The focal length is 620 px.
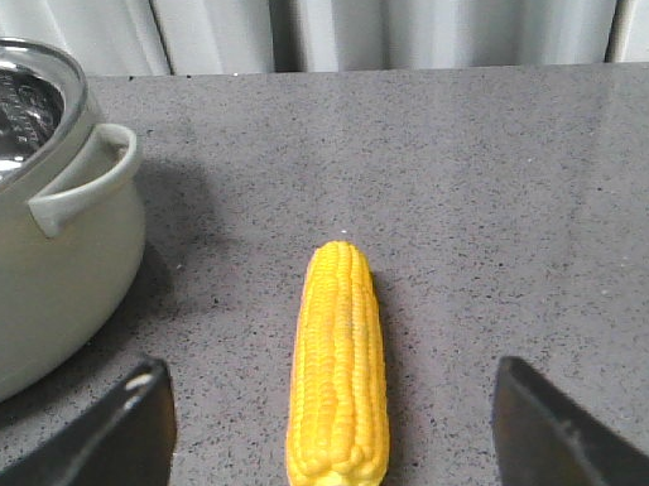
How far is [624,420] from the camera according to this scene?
0.320 m

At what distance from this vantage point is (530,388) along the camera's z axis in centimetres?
9.2

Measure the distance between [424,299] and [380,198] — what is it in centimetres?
10.9

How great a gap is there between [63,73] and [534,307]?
32.2 centimetres

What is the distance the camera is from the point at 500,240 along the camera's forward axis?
0.426 meters

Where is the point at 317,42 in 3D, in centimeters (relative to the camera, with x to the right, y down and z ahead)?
(-0.7, -20.3, 62.2)

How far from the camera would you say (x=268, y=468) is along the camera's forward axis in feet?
1.052

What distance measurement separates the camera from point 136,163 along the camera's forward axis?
1.093 feet

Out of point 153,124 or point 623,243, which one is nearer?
point 623,243

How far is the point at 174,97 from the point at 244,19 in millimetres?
105

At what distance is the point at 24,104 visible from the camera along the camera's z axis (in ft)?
1.359

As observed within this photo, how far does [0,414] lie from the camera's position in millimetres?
362

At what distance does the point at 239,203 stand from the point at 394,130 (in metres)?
0.156

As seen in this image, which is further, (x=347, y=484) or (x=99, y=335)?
(x=99, y=335)

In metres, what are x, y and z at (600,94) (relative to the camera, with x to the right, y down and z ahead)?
(0.246, -0.133, 0.550)

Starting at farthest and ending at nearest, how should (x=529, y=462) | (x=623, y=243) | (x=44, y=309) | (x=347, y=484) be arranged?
(x=623, y=243) → (x=44, y=309) → (x=347, y=484) → (x=529, y=462)

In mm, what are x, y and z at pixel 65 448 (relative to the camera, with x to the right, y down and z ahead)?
(-32, 26, 79)

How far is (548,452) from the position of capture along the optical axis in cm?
8.4

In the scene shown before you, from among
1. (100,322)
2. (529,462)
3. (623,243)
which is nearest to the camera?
(529,462)

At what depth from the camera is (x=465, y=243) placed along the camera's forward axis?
42.9 centimetres

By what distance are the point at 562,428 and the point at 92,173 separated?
307 mm

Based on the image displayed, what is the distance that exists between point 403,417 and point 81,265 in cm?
19.5

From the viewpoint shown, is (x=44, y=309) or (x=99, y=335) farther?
(x=99, y=335)
